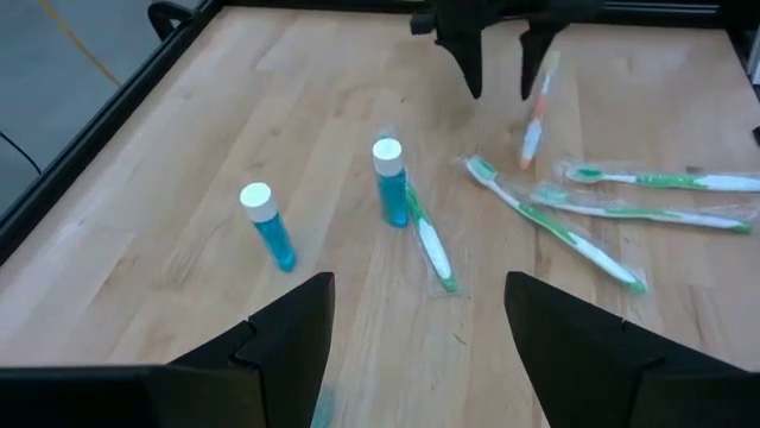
Input: If the robot pushed the toothbrush at (481, 170) sideways toward the tiny blue tube at (257, 197), would it push to the right or left, as seen by the camera?
Output: Left
Input: Would the tiny blue tube at (257, 197) survive a crop that discards the left half of the image?
Output: No
Input: If a tag for the gripper must sit beside it facing the toothbrush at (481, 170), should it go on the gripper's left or right side?
Output: Right
